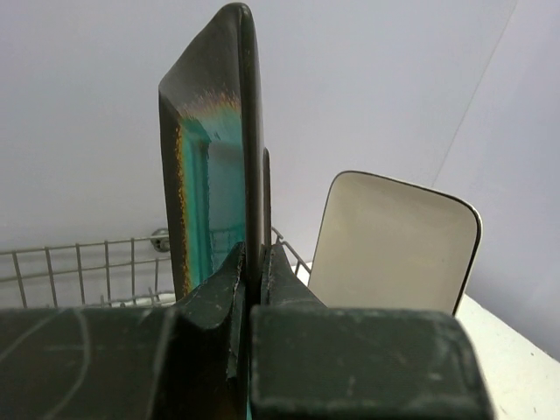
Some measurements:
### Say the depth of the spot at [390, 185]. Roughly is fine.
The spot at [390, 185] sits about 29 cm away.

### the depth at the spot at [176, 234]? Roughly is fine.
21 cm or so.

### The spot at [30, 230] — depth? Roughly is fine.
Maybe 36 cm.

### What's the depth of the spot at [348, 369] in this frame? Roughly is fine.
That's 3 cm.

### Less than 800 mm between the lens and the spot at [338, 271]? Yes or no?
Yes.

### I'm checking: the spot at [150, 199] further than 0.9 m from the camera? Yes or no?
No.

